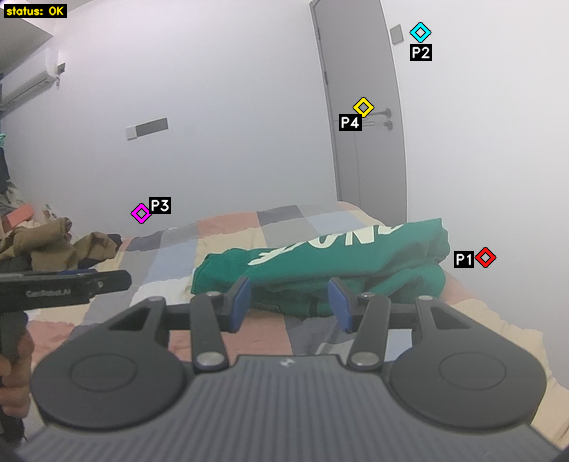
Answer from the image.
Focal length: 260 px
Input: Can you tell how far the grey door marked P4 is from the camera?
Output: 1.55 m
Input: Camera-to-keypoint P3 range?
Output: 1.83 m
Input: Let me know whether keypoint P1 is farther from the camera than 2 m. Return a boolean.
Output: false
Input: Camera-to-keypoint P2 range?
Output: 0.88 m
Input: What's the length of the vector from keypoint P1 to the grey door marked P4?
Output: 1.17 m
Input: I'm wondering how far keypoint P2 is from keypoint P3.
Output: 2.15 m
